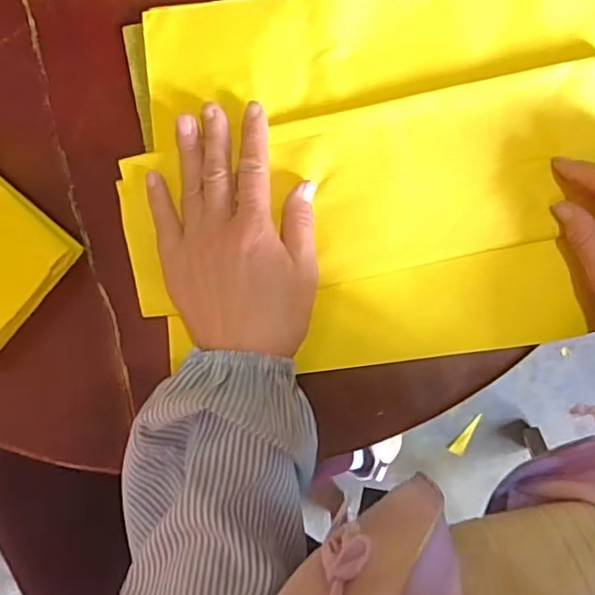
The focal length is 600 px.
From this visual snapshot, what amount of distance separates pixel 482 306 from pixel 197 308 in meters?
0.19

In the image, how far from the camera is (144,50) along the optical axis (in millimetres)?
426

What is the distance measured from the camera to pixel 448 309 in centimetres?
40.6

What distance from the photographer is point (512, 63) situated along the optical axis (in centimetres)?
41.1

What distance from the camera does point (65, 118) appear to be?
43.4cm

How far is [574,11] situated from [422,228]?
0.19 m

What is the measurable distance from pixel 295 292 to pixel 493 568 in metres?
0.18

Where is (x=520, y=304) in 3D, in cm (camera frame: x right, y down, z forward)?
(15.2, 0.4, 40.2)

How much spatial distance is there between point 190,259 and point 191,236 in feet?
0.05

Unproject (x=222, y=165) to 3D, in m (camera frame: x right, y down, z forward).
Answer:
(-0.049, -0.088, 0.394)

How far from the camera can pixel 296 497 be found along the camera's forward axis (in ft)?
1.20

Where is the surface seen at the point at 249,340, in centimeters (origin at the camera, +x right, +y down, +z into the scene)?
(-2.8, 2.5, 36.7)

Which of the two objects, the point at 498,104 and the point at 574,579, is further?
the point at 498,104

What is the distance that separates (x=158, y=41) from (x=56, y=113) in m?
0.09

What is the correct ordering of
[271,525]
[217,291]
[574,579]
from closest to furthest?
1. [574,579]
2. [271,525]
3. [217,291]

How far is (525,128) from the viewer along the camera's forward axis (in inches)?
15.76

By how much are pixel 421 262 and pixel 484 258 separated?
0.04m

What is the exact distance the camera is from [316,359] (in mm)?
398

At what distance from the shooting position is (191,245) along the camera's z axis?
1.293 feet

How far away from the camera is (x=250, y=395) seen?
34.2 cm

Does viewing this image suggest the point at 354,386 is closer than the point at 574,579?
No

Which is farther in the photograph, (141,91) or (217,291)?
(141,91)

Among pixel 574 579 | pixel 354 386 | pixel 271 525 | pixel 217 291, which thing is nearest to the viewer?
pixel 574 579
